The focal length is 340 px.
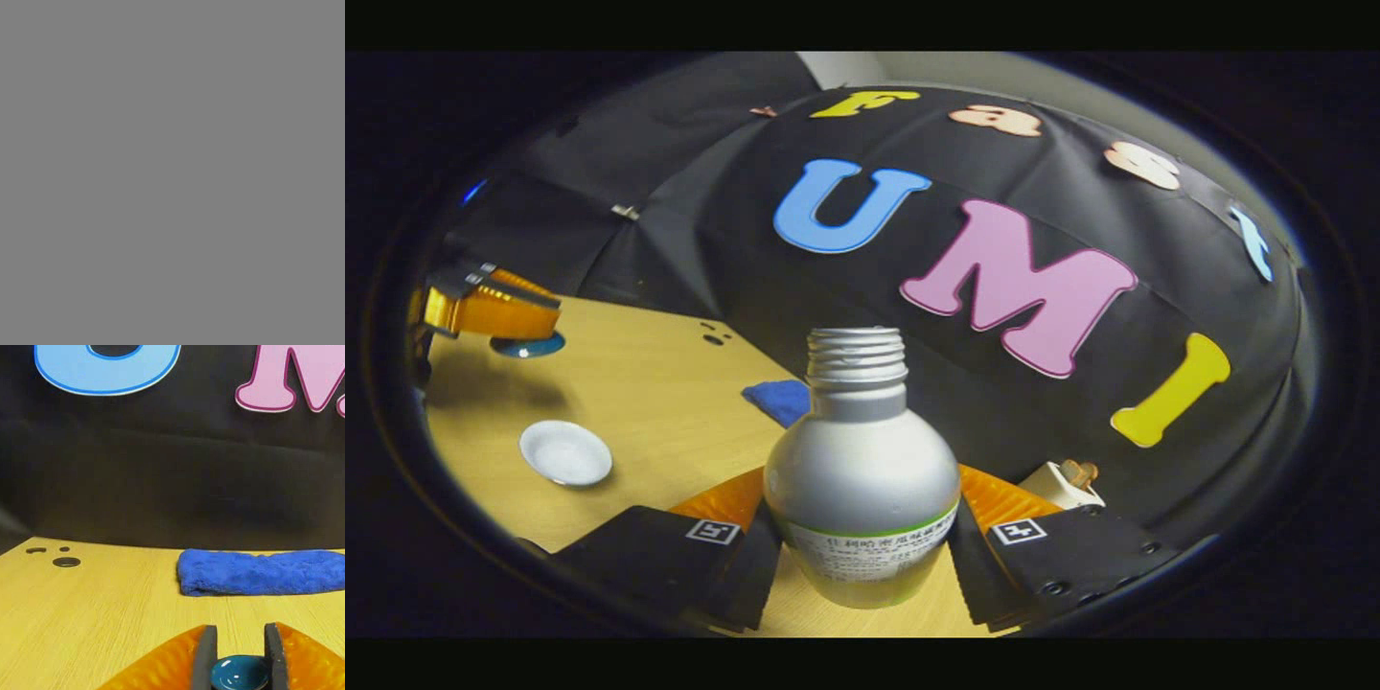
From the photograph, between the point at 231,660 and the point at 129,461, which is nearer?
the point at 231,660

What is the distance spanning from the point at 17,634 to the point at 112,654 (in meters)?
0.128

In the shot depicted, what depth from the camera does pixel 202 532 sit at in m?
0.702

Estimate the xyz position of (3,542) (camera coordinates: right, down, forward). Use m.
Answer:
(-0.412, 0.081, 0.720)

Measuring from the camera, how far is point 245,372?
558 mm

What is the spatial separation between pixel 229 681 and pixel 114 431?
0.583 metres

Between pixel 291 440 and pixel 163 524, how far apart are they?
0.332 m

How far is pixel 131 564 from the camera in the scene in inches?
25.95

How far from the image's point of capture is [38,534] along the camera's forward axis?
726 millimetres

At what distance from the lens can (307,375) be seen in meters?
0.549

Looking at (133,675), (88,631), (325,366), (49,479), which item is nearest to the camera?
(133,675)

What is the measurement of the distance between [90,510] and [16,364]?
1.252ft

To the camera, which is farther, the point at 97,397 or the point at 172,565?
the point at 172,565

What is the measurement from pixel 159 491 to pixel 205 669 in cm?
57.4

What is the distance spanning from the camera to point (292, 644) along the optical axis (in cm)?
11.8

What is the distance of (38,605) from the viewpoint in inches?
17.76

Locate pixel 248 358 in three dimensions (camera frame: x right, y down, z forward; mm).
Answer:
(136, -344, 547)

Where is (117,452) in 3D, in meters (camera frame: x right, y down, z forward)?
(-0.113, -0.143, 0.633)

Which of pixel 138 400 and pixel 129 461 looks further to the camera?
pixel 129 461

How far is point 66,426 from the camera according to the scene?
608 mm

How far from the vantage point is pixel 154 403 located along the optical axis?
587mm

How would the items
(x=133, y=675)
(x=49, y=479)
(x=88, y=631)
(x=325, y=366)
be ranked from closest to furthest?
(x=133, y=675) < (x=88, y=631) < (x=325, y=366) < (x=49, y=479)

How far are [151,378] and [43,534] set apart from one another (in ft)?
1.494
